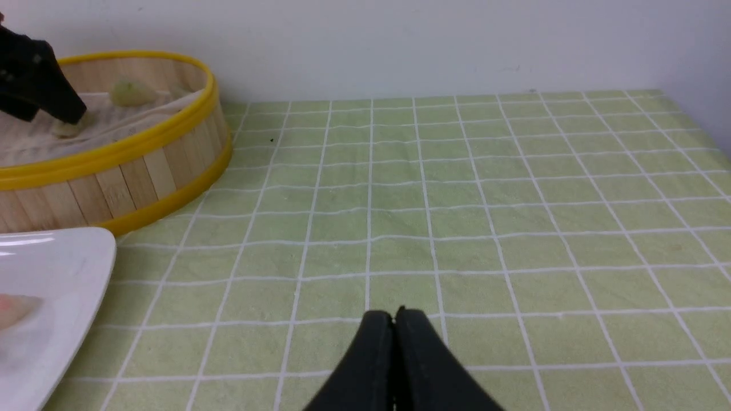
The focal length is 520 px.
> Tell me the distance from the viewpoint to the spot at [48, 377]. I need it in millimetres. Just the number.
282
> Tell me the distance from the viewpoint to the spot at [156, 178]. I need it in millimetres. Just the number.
401
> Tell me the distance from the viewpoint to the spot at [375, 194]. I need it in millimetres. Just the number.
434
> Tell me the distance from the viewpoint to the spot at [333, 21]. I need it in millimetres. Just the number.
541
